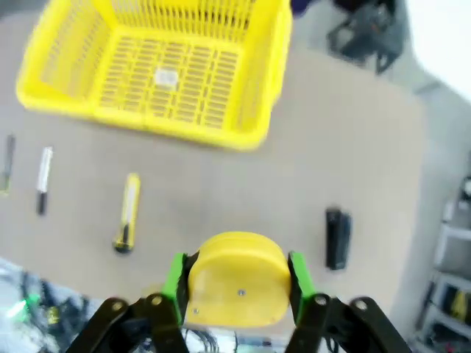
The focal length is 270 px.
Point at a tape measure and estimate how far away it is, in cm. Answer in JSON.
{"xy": [239, 279], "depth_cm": 12.2}
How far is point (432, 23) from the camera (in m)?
0.571
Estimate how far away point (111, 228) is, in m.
0.460
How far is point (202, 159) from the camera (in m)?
0.479
